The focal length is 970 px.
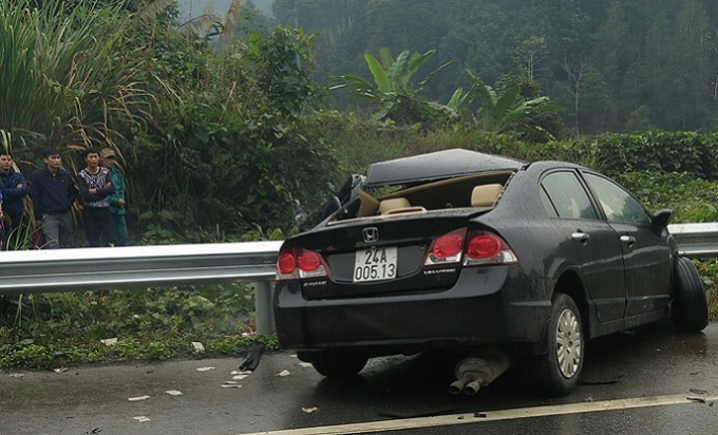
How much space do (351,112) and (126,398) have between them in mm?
13803

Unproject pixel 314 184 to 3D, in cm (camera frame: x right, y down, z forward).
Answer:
(-62, -46, 1348)

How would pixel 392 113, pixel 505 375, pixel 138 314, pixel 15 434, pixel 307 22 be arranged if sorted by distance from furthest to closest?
pixel 307 22
pixel 392 113
pixel 138 314
pixel 505 375
pixel 15 434

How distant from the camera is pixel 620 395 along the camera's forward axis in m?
5.47

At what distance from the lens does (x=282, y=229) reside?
12352 millimetres

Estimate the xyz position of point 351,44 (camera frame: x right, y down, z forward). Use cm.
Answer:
(-44, -949, 5325)

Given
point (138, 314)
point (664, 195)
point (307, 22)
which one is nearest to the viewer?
point (138, 314)

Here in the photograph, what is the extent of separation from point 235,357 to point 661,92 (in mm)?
44498

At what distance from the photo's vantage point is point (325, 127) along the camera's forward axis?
56.4 feet

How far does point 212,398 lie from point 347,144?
1156 centimetres

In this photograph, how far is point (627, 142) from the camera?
20.8 meters

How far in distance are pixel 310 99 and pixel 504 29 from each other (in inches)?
1341

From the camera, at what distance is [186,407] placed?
564 centimetres

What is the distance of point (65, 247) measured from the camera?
10.6 metres

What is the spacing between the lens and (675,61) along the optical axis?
48812mm

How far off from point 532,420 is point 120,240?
7046 millimetres

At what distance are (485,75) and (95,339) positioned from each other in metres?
39.6

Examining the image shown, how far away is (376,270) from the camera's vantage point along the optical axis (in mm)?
5383

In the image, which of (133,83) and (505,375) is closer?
(505,375)

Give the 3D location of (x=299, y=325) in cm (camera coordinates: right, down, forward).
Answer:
(-34, 63, 560)

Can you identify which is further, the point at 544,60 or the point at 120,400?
the point at 544,60

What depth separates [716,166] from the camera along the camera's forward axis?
868 inches

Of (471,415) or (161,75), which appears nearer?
(471,415)
